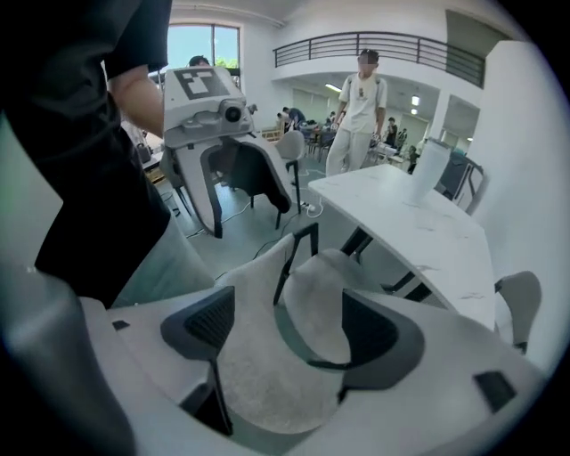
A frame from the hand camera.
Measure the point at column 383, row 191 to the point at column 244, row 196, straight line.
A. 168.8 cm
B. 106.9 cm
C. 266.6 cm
A
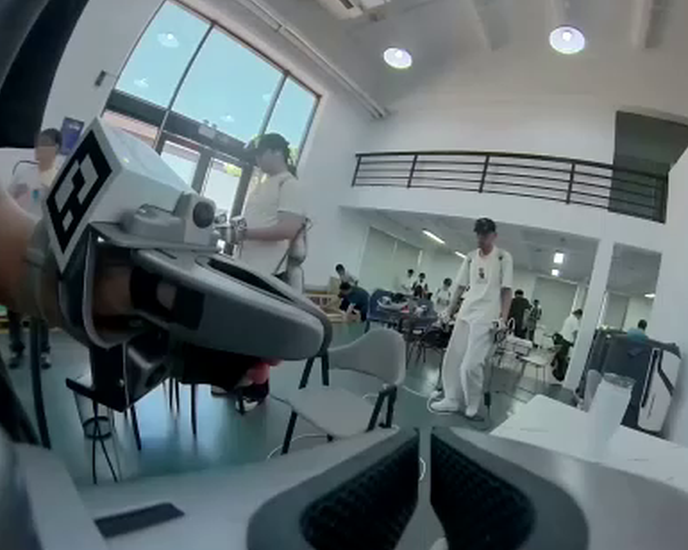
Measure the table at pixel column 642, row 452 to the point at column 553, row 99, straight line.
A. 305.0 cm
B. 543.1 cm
B
